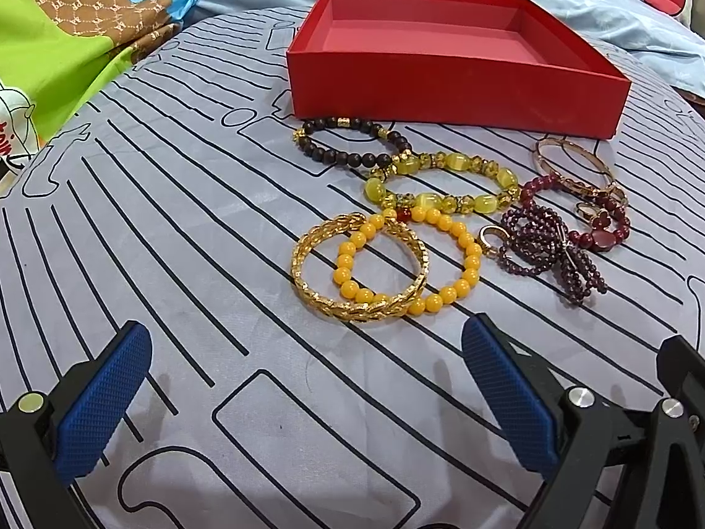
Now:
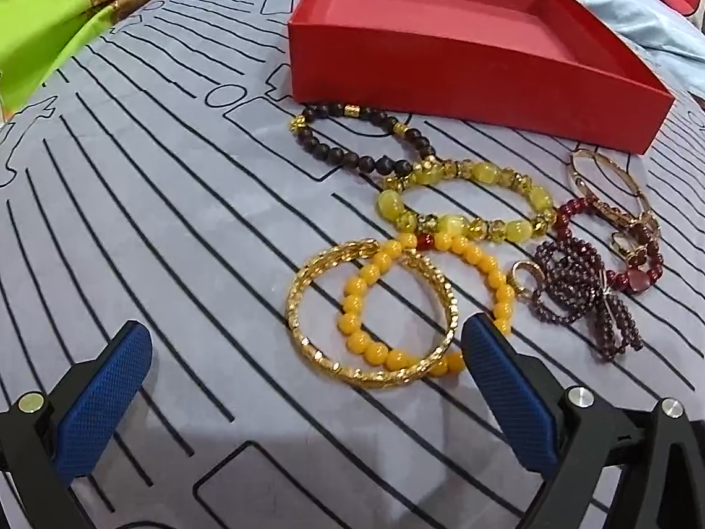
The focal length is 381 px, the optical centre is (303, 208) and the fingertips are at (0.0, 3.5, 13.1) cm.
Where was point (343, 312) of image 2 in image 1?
[336, 267]
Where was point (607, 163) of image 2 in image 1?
[574, 148]
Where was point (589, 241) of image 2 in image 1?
[553, 210]
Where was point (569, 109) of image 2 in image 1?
[536, 105]
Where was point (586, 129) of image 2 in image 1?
[553, 121]
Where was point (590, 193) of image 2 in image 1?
[554, 172]
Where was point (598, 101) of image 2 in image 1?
[563, 94]
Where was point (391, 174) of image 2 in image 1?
[375, 166]
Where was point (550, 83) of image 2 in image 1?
[518, 84]
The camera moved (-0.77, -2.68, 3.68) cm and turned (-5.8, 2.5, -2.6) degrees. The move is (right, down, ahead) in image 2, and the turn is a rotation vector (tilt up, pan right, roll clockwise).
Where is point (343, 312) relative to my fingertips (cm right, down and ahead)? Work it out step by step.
In image 1: (336, 267)
Lens distortion: small
Corrected for the turn = (336, 267) rotated by (5.8, -2.5, 2.6) degrees = (317, 229)
Disparity in y = 229 − 312 = -83 px
Pixels from centre = 229 − 208 = 21 px
Depth = (focal length × move down − pixels from centre × move ahead) ÷ disparity = (381 × (-2.68) − 21 × 3.68) ÷ (-83) = (-1021.08 − 77.28) ÷ (-83) = -1098.36 ÷ (-83) = 13.2 cm
Right of the camera = (x − centre x) × depth ÷ focal length = (343 − 303) × 13.2 ÷ 381 = 1.4 cm
Down from the camera = (y − centre y) × depth ÷ focal length = (312 − 208) × 13.2 ÷ 381 = 3.6 cm
From the fingertips = (right, down, depth) − fingertips = (1.4, 3.6, 13.2) − (0.0, 3.5, 13.1) = (1.4, 0.1, 0.1) cm
If I closed now, would that point be between the fingertips? yes
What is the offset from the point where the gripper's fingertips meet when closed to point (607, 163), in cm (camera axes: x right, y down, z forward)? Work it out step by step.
In image 1: (574, 148)
Lens distortion: too large to triangulate
Depth by eye ≈ 17.7 cm
Right of the camera ≈ 18.6 cm
Down from the camera ≈ -2.8 cm
From the fingertips = (right, down, depth) − fingertips = (18.6, -2.8, 17.7) − (0.0, 3.5, 13.1) = (18.6, -6.3, 4.6) cm
If I closed now, would that point be between the fingertips? no
